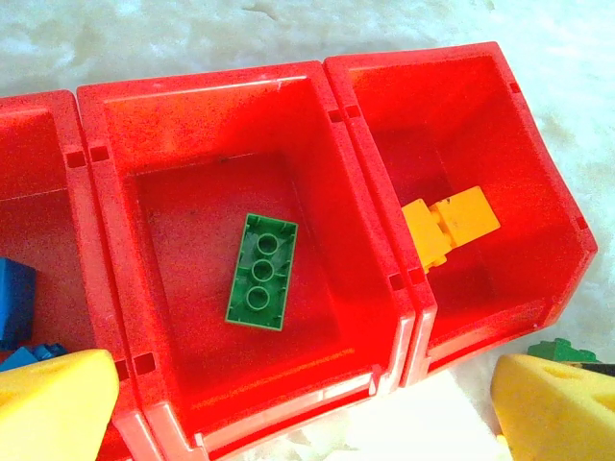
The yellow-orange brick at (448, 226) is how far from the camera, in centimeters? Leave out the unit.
24.2
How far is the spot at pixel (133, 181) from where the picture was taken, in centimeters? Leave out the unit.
21.8
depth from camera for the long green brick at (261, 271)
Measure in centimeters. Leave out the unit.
22.4
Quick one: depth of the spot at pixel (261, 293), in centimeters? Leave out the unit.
22.0
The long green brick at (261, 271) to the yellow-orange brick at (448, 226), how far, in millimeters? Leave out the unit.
122
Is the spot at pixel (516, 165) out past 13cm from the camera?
yes
